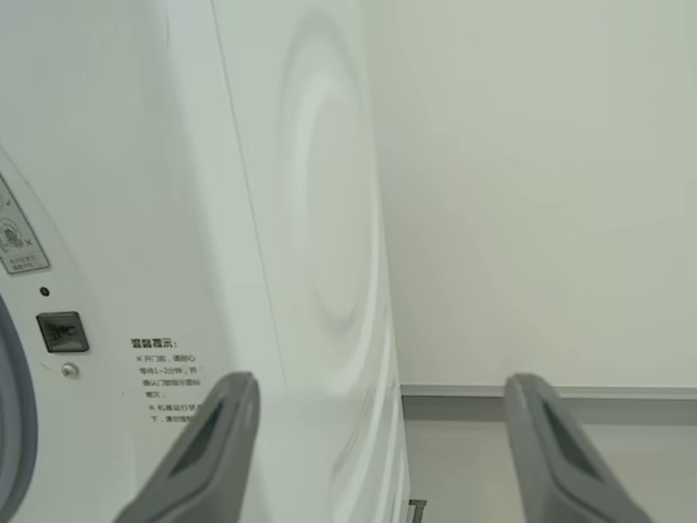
quick q: the point at 63,132 under 0.13m from the cam?
=> no
What's the depth to the point at 197,127?
=> around 0.264m
I want to know how far the point at 327,332 is from the camera.
=> around 0.440m
The point at 645,16 or the point at 456,386, farther from camera?
=> the point at 456,386
quick check: the point at 112,246 or the point at 392,476 closer to cam?
=> the point at 112,246
How far from the point at 327,332 is the point at 63,132?
=> around 0.224m
